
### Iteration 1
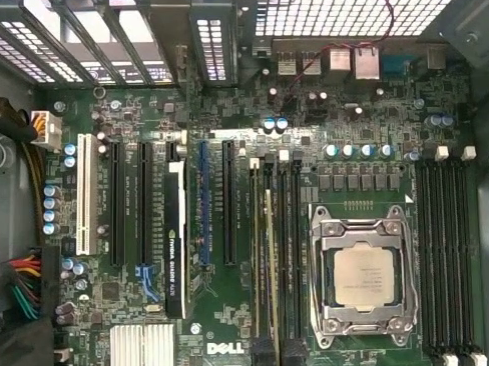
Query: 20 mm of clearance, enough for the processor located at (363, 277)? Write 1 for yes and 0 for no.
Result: 0

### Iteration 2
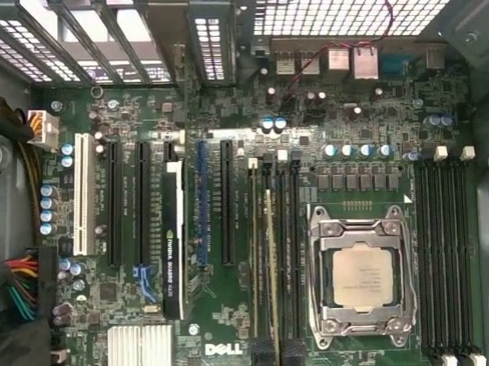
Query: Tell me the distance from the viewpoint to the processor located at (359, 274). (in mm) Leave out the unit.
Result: 283
